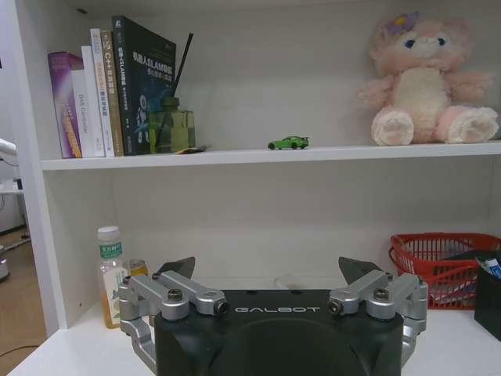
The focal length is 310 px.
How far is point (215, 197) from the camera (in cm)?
80.2
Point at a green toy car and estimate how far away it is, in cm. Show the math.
Location: (289, 143)
Edge pixels: (268, 143), (308, 142)
Span in pixels = √((308 - 268)² + (143 - 142)²) = 40 px
Physical span ≈ 8.1 cm
Depth = focal length · physical span / span in pixels = 310 · 8.1 / 40 = 62.8 cm
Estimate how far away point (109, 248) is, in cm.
61.0
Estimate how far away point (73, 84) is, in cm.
59.8
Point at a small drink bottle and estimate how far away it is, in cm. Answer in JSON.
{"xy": [111, 274], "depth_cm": 60.5}
